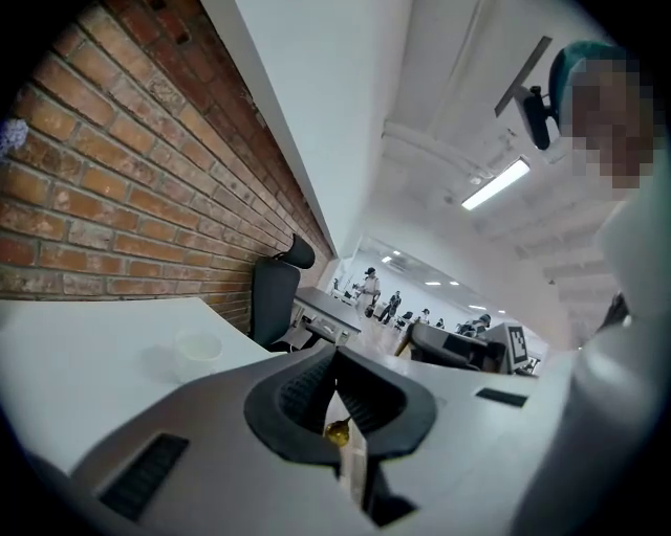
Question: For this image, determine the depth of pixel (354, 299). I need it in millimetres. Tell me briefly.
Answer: From where the picture was taken, pixel (354, 299) is about 3824 millimetres away.

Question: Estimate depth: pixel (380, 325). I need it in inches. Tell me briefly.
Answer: From the viewpoint of this photo, pixel (380, 325) is 199.8 inches away.

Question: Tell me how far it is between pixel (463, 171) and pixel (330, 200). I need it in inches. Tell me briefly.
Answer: In the real scene, pixel (463, 171) and pixel (330, 200) are separated by 67.1 inches, point to point.

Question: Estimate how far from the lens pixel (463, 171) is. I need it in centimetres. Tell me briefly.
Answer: Relative to the camera, pixel (463, 171) sits at a depth of 138.5 centimetres.

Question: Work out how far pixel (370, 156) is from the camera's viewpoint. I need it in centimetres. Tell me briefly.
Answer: The z-distance from the camera to pixel (370, 156) is 152.0 centimetres.

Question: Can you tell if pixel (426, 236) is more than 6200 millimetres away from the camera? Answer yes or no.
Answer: No

